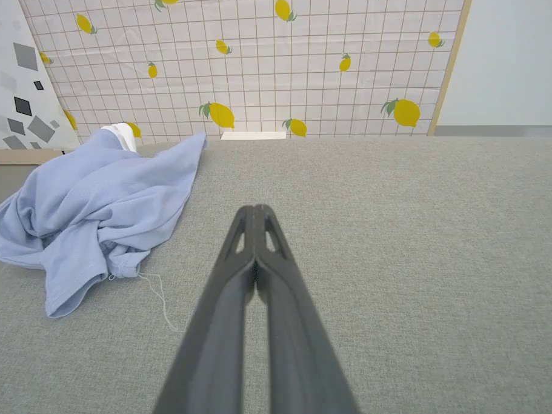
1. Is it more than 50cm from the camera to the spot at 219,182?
No.
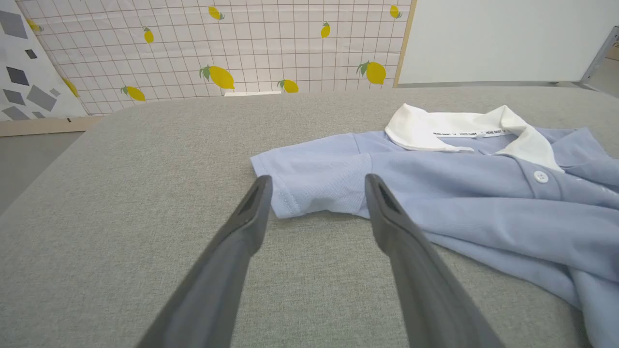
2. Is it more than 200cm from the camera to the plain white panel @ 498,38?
No.
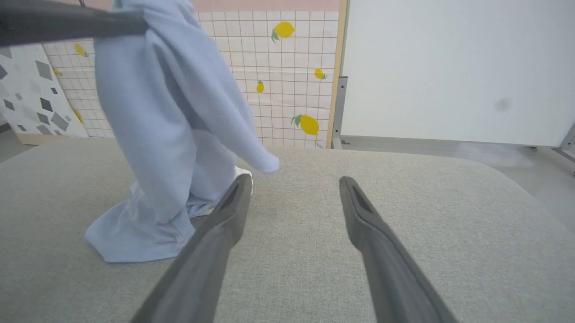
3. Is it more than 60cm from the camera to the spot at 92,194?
No.
